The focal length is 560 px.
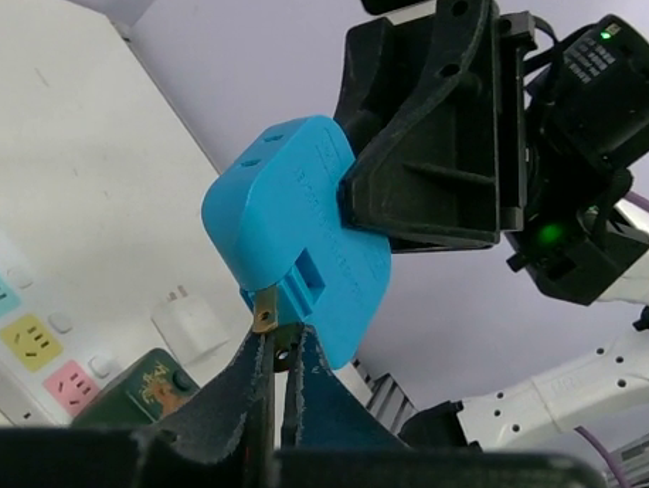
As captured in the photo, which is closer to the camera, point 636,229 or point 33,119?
point 636,229

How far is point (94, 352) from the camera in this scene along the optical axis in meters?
0.393

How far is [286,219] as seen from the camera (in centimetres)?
14.3

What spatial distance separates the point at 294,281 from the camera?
143 millimetres

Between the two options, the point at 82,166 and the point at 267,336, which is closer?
the point at 267,336

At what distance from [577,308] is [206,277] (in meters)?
0.511

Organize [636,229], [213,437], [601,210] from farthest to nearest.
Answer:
[636,229] → [601,210] → [213,437]

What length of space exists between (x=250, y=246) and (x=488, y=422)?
1.513ft

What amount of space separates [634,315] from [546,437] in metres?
0.327

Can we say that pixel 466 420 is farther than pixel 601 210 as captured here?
Yes

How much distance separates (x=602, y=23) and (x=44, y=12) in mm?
675

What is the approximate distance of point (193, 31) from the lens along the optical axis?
0.890 m

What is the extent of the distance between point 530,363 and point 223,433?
31.90 inches

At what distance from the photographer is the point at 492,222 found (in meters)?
0.213

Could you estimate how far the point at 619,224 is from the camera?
1.128 ft

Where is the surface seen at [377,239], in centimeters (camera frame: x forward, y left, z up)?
(18.1, -1.7, 0.1)

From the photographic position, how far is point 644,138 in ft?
0.950

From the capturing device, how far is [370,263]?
0.176 metres

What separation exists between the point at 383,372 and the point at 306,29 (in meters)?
0.538

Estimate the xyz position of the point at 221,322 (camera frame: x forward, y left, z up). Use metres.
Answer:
(0.600, 0.112, -0.086)

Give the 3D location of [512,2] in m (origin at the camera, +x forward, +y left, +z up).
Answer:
(0.746, -0.247, 0.317)

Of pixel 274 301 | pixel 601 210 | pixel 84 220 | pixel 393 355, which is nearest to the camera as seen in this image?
pixel 274 301

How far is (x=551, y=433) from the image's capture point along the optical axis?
1.689 feet
